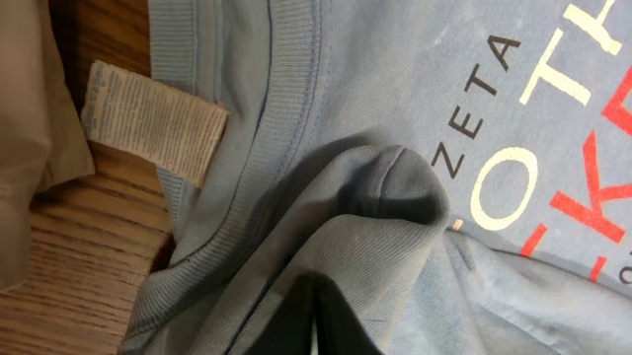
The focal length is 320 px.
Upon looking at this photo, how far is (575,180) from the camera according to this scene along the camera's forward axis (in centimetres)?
15.3

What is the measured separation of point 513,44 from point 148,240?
0.542 feet

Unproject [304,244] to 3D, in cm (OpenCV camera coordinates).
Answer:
(-0.4, 2.2, 10.5)

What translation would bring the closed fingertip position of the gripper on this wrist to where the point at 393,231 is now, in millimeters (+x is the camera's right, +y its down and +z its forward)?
(24, -18, 1)

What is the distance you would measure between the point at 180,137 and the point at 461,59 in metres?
0.11

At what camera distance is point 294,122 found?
4.66 inches

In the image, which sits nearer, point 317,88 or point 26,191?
point 26,191

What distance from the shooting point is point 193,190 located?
113 millimetres

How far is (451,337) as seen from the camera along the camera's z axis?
0.14m

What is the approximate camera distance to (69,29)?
0.331ft

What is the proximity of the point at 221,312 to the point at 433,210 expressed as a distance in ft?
0.24

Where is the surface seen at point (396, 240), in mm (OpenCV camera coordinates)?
(24, 18, 96)

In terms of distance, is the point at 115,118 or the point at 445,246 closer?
the point at 115,118

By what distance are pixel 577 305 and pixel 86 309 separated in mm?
230

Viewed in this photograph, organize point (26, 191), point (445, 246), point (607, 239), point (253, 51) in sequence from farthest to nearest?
point (607, 239)
point (445, 246)
point (253, 51)
point (26, 191)

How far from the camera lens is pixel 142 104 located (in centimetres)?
11.1

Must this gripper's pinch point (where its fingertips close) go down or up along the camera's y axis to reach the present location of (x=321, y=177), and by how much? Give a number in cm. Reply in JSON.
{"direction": "up", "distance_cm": 3.4}

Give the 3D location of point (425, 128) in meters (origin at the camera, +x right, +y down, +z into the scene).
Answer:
(0.044, -0.020, 0.132)

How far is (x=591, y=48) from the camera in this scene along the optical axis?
0.444 feet

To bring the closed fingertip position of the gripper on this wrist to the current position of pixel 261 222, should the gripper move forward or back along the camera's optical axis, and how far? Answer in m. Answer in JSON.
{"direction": "forward", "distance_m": 0.028}

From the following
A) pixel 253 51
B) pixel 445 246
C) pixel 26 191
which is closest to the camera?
pixel 26 191

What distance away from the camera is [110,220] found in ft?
0.39

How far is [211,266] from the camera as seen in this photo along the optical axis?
0.370ft

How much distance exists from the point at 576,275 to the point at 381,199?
139mm

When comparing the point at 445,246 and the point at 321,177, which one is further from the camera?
the point at 445,246

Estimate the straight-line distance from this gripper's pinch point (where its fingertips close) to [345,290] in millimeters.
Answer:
10

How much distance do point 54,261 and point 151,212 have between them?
4.1cm
